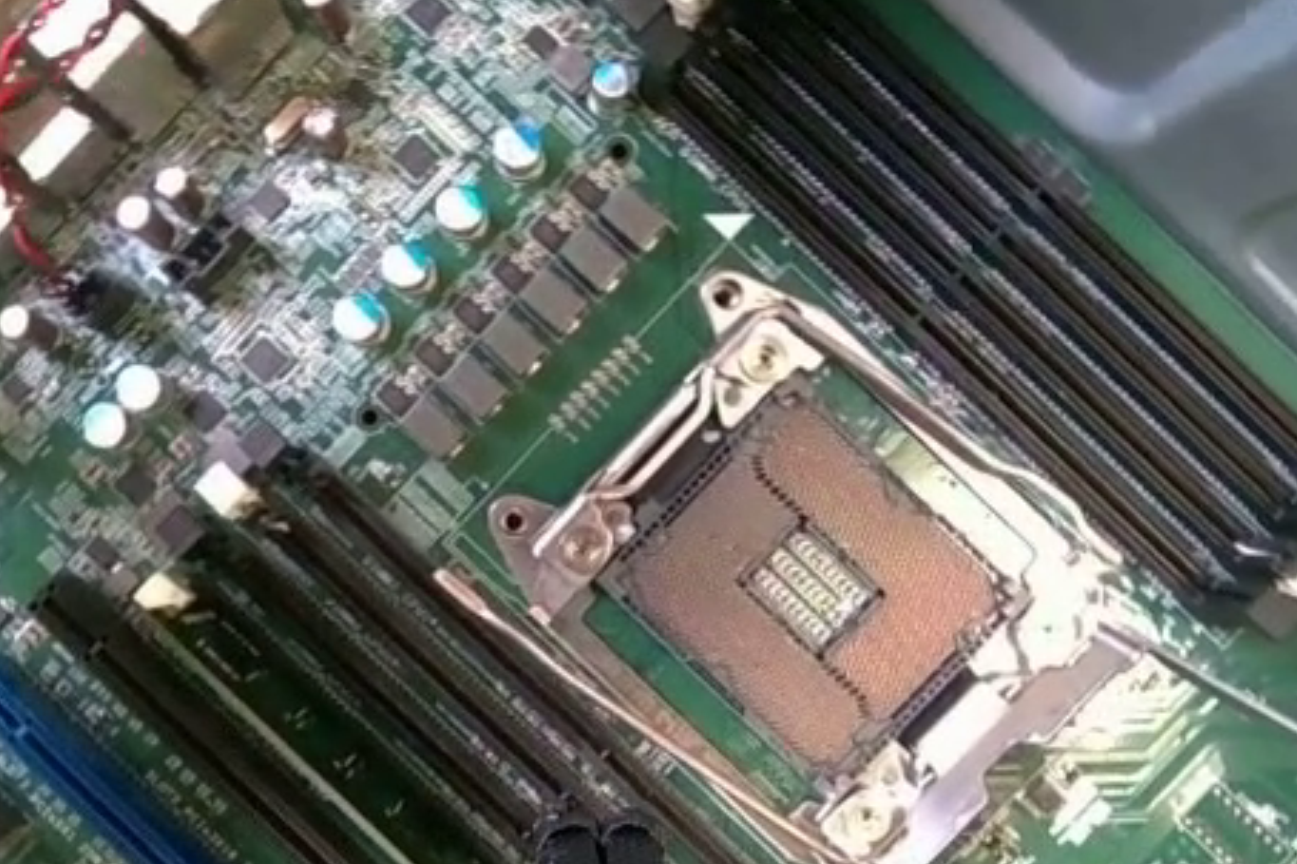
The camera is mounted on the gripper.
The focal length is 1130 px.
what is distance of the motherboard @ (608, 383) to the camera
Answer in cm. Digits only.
20
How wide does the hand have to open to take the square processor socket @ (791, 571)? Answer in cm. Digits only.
6
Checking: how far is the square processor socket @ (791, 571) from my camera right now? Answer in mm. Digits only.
202
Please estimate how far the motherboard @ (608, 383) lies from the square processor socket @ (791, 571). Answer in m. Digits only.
0.05
